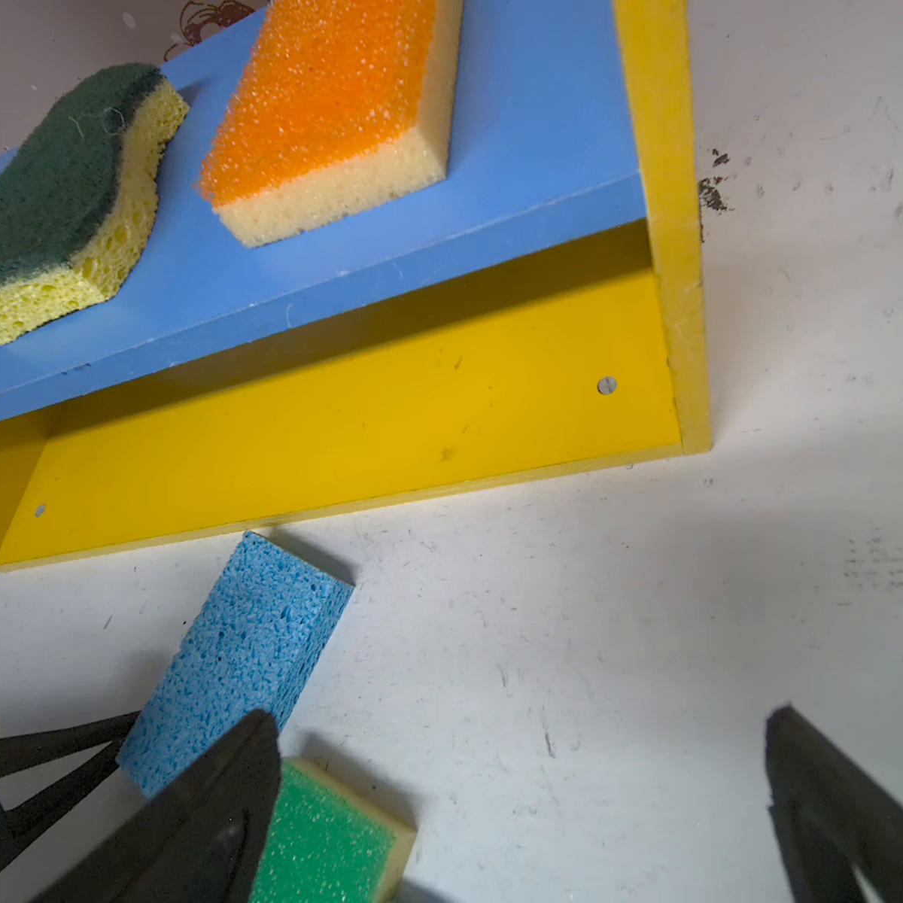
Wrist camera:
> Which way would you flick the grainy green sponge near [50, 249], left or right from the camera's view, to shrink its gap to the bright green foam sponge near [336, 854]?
right
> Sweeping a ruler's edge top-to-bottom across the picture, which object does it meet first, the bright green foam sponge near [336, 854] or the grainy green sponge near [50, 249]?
the grainy green sponge
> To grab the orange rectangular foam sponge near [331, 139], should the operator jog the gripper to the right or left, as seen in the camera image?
left
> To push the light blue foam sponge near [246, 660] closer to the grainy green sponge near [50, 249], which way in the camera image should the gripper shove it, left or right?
left
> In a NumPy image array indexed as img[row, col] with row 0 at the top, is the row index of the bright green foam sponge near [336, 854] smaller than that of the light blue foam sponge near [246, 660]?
no
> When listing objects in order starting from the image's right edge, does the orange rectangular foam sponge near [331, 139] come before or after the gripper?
after
